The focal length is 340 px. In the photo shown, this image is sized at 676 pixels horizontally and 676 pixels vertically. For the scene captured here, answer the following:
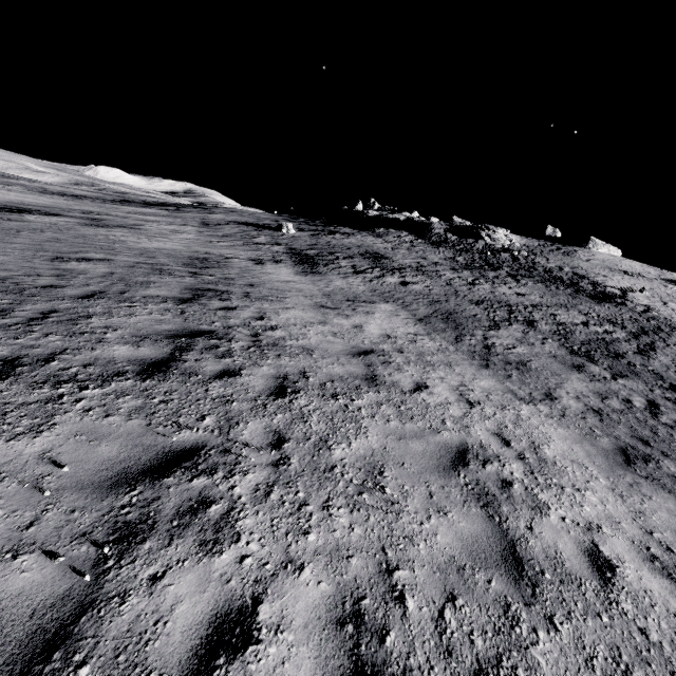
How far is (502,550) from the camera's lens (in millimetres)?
3771

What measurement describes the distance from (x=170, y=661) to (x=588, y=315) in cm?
2330

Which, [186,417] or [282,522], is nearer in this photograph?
[282,522]

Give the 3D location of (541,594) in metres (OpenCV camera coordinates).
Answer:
(2.03, 2.56, 3.38)

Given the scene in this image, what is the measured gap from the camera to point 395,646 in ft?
8.78

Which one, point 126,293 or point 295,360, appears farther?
point 126,293

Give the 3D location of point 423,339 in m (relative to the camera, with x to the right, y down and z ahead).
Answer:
(2.96, 0.06, 11.78)

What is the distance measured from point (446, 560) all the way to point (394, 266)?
74.8 ft

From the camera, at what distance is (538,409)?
26.6 ft

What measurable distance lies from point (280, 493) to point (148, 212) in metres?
37.0

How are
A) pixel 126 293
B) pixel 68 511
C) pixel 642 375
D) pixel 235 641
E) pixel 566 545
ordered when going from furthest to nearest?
pixel 642 375 → pixel 126 293 → pixel 566 545 → pixel 68 511 → pixel 235 641

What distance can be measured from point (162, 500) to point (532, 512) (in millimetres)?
4518

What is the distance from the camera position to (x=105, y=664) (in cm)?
221

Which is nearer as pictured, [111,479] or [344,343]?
[111,479]

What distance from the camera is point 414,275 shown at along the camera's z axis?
22.9m

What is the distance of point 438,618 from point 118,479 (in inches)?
133

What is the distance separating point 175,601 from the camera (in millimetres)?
2635

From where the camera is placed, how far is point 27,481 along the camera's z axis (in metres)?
3.29

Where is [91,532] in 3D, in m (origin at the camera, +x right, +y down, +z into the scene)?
(-2.17, 1.71, 2.97)

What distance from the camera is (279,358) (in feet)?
24.0

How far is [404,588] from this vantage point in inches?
123

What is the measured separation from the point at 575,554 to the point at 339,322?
830 centimetres

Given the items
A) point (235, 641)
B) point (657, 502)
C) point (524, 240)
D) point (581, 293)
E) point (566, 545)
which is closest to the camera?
point (235, 641)
